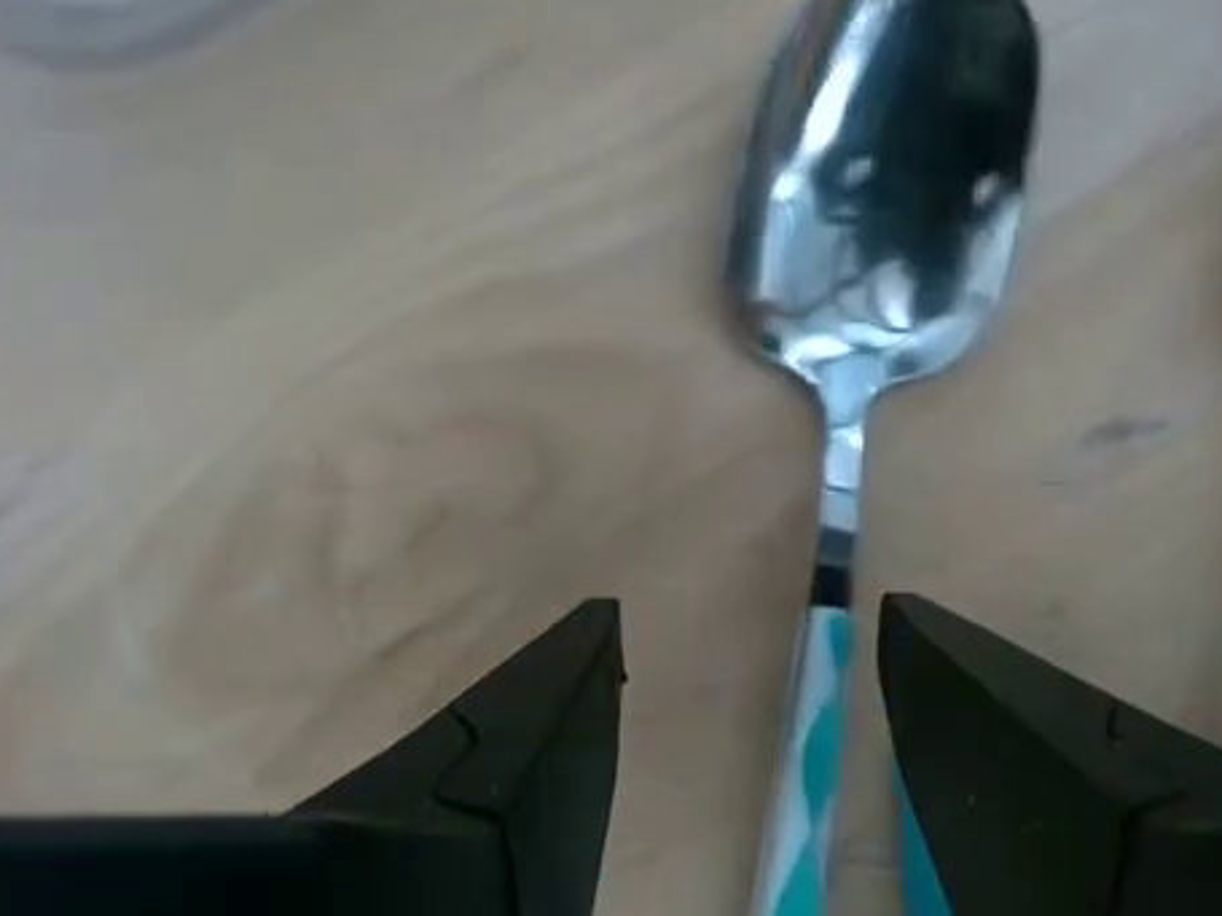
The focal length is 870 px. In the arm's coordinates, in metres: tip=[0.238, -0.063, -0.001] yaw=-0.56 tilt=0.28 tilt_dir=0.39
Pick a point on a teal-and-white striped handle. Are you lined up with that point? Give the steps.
Teal-and-white striped handle: at (812, 758)
Going straight down, the gripper lands at: (724, 600)
Gap right in the picture ≈ 0.011 m
Gap up in the picture ≈ -0.021 m
Picture right, in the arm's axes = (cos(yaw), sin(yaw)) = (cos(-0.56), sin(-0.56)) = (0.847, -0.531)
Picture up, in the arm's axes = (-sin(yaw), cos(yaw)) = (0.531, 0.847)
Move = gap right × picture right + gap up × picture up = 0.011 × (0.847, -0.531) + (-0.021) × (0.531, 0.847) = (-0.002, -0.024) m
Target = tip + move = (0.238, -0.063) + (-0.002, -0.024) = (0.236, -0.087) m
Distance to move = √((-0.002)² + (-0.024)²) = 0.024 m
Lined up (within 0.02 m)? 0.024 ≥ 0.02, so no
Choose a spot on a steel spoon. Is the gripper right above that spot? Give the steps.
Steel spoon: at (887, 165)
Going straight down, the gripper lands at: (724, 600)
Gap right in the picture ≈ 0.017 m
Gap up in the picture ≈ 0.057 m
Picture right, in the arm's axes = (cos(yaw), sin(yaw)) = (cos(-0.56), sin(-0.56)) = (0.847, -0.531)
Picture up, in the arm's axes = (-sin(yaw), cos(yaw)) = (0.531, 0.847)
Move = gap right × picture right + gap up × picture up = 0.017 × (0.847, -0.531) + 0.057 × (0.531, 0.847) = (0.045, 0.039) m
Target = tip + move = (0.238, -0.063) + (0.045, 0.039) = (0.283, -0.024) m
Distance to move = √(0.045² + 0.039²) = 0.060 m
Lined up (within 0.02 m)? 0.060 ≥ 0.02, so no
